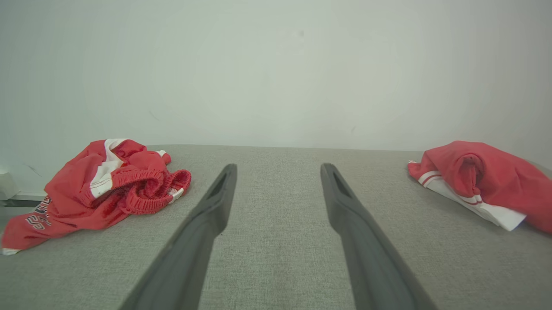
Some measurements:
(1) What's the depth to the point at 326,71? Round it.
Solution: Approximately 57 cm
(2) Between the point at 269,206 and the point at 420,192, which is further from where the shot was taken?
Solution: The point at 420,192
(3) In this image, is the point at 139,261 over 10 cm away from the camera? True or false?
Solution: True
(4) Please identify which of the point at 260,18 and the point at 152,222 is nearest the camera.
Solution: The point at 152,222
